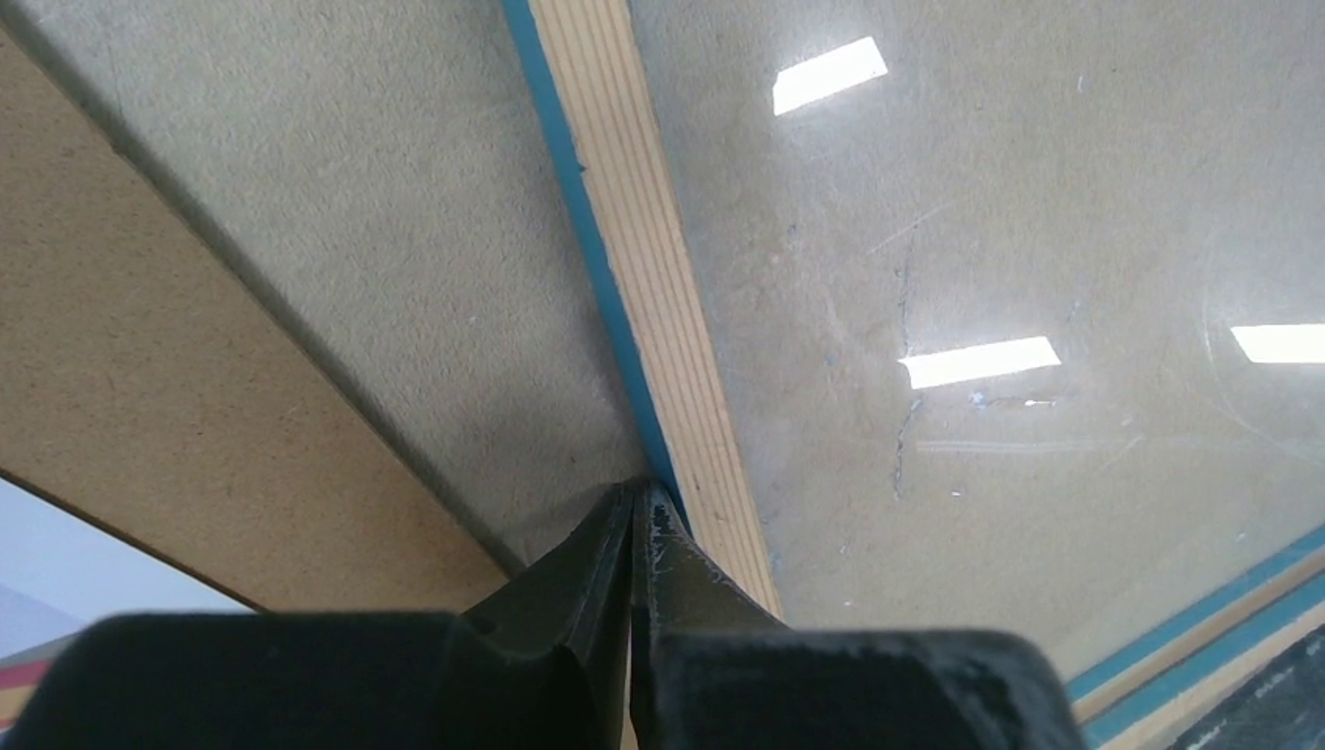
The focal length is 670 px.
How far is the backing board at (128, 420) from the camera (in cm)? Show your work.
True span ≈ 4.5 cm
Edges: (47, 496), (256, 301)
Apparent span = √((256 - 47)² + (496 - 301)²) = 286 px
Depth = focal length · true span / apparent span = 670 · 4.5 / 286 = 10.5 cm
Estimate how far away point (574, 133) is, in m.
0.105
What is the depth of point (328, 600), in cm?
13.0
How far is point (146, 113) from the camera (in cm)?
9.8
